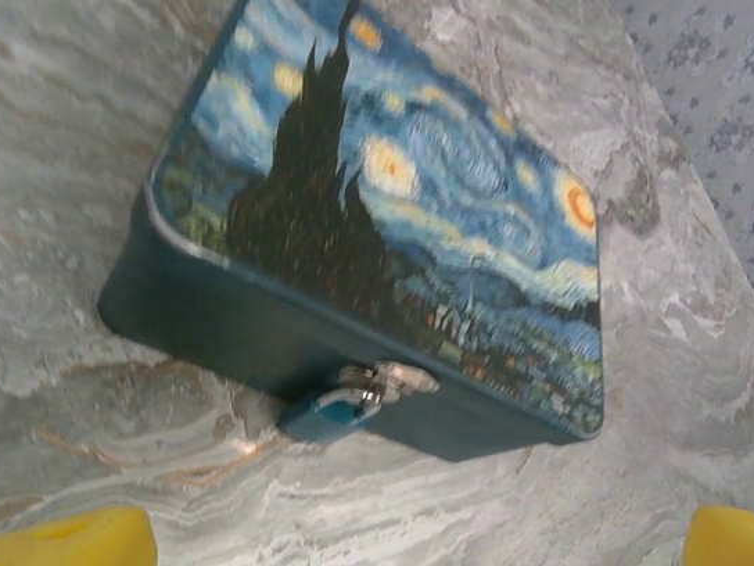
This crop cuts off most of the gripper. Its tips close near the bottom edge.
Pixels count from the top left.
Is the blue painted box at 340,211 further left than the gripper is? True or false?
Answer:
True
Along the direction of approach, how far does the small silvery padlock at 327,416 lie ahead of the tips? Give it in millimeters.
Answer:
90 millimeters
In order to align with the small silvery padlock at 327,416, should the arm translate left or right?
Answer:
Left
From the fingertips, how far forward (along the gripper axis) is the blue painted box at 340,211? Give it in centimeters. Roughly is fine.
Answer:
9 centimeters
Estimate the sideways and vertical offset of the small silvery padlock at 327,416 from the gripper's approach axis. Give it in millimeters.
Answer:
31 millimeters to the left / 36 millimeters down
